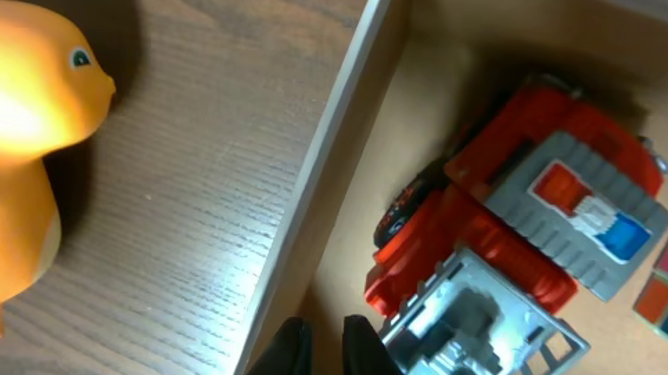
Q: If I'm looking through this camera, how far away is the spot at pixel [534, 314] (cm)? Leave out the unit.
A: 12
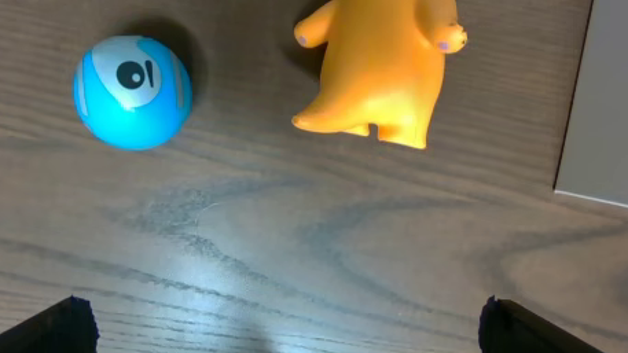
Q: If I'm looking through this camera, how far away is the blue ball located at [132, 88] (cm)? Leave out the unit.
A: 20
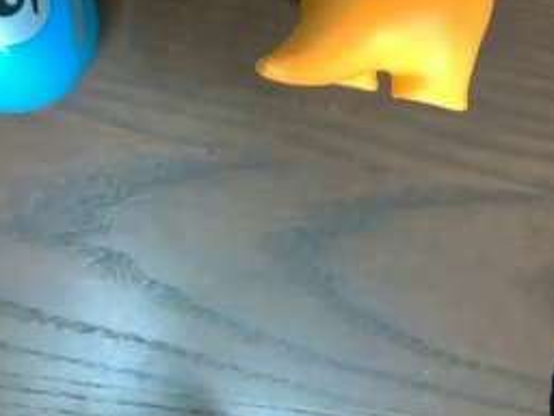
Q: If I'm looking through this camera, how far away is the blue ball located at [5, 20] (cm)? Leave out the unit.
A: 20
